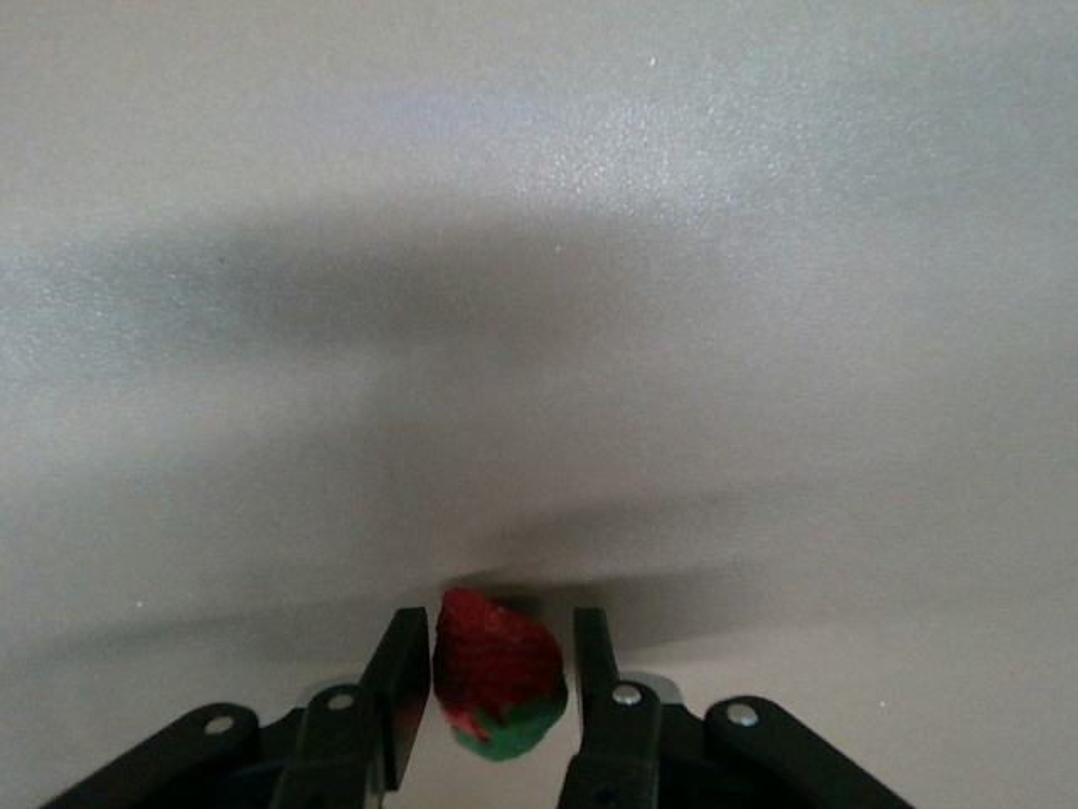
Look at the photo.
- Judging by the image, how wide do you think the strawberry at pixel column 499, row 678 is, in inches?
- 1.2 inches
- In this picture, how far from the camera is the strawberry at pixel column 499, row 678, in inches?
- 5.6 inches
